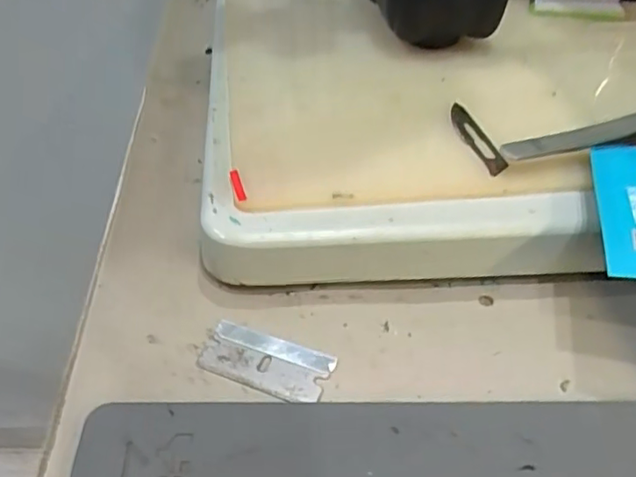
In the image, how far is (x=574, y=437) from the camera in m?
0.158

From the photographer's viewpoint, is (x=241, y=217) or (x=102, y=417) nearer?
(x=102, y=417)

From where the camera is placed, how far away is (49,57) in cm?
55.9

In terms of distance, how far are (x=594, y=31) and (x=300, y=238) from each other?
179mm

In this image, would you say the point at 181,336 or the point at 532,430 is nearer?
the point at 532,430

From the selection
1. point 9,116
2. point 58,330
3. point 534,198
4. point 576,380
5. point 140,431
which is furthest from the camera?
point 58,330

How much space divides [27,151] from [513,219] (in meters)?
0.637

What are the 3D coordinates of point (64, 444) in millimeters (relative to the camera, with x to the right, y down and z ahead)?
(-69, 57, 153)

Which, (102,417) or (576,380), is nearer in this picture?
(102,417)

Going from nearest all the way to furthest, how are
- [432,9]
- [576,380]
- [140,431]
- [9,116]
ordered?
[140,431]
[576,380]
[432,9]
[9,116]

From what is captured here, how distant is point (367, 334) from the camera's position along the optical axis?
18.8 cm

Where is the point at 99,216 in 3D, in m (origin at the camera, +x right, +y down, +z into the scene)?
(-0.289, -0.030, 0.760)

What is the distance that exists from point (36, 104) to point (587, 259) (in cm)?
59.2

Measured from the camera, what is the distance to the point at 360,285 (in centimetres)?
20.0

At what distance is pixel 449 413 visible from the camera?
16.3 centimetres

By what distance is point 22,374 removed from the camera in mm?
856

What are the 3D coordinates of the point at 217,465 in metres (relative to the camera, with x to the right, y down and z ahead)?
(-0.026, 0.058, 0.147)

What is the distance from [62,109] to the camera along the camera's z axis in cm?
62.0

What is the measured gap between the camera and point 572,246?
7.80 inches

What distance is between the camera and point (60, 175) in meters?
0.708

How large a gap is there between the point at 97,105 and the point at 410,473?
0.566 m

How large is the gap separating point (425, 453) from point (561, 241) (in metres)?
0.084
